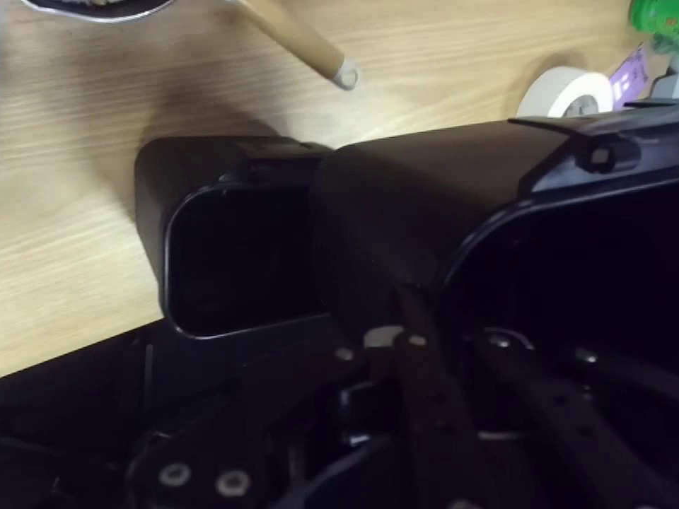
Quick one: the point at (143, 85) nearer the lens than the point at (442, 425)? Yes or no?
=> no
Quick one: the point at (101, 287) nearer the lens than the point at (13, 100)? Yes or no?
=> no
Quick one: the point at (42, 71) nearer the lens than the point at (402, 124)? Yes or no?
=> yes
Would the point at (170, 97) be more than 1 meter from the camera in this shot? Yes or no?
=> no
Checking: how far is the point at (13, 100) from the point at (42, 71)? Answer in a sentence.
=> As the crow flies, the point at (13, 100) to the point at (42, 71) is 0.031 meters.
What distance separates the point at (170, 97) from the point at (442, 425)? Answer in a sentence.
=> The vector from the point at (170, 97) to the point at (442, 425) has a length of 0.433 meters.
